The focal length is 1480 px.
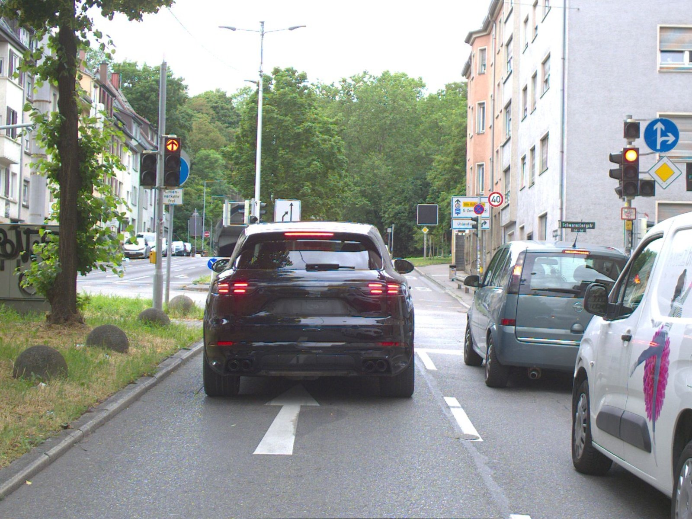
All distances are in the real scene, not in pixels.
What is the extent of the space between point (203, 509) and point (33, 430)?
8.22ft

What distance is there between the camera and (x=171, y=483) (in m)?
9.21

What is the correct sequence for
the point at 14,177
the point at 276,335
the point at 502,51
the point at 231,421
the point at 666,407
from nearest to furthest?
the point at 666,407 < the point at 231,421 < the point at 276,335 < the point at 502,51 < the point at 14,177

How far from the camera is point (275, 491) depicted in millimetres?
8950

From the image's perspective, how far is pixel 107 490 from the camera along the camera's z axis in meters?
8.91

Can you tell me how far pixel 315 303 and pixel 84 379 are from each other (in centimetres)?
218

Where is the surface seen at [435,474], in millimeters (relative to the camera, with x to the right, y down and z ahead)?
(586, 1394, 9671)

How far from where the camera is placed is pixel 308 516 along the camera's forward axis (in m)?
8.18

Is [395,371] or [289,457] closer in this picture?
[289,457]

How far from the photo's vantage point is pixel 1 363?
562 inches

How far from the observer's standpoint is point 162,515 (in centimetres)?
822

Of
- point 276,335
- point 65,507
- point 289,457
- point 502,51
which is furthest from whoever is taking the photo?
point 502,51

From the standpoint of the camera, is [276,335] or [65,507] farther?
[276,335]

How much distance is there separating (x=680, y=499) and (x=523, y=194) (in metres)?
52.0

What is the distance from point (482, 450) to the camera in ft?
35.7

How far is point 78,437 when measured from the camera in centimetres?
1070

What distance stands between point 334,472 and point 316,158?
61.1m

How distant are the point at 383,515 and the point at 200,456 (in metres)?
2.34

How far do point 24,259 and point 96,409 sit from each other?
9.84 metres

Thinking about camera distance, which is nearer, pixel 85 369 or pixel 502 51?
pixel 85 369

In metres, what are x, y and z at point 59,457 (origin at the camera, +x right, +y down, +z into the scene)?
(-1.88, 1.29, 9.75)

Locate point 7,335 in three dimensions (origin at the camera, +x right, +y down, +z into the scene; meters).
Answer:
(-4.02, 0.90, 17.65)

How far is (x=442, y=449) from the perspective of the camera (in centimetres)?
1082
